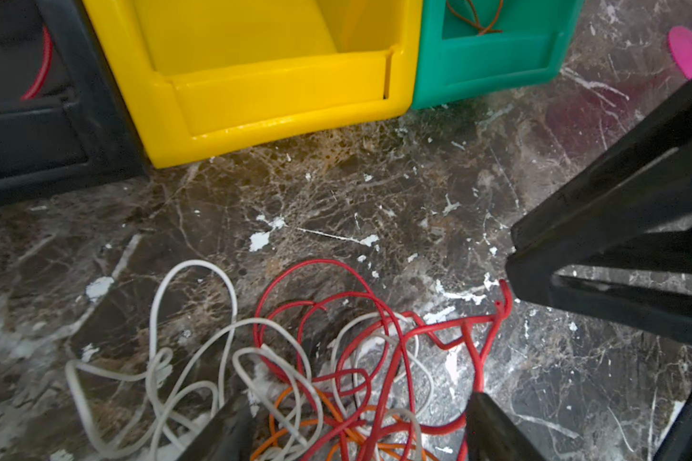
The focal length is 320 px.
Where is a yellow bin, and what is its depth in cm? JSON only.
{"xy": [262, 44], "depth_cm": 17.7}
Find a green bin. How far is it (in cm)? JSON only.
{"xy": [468, 63], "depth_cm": 17.0}
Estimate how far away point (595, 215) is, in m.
0.098
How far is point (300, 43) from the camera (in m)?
0.185
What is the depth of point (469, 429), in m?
0.094
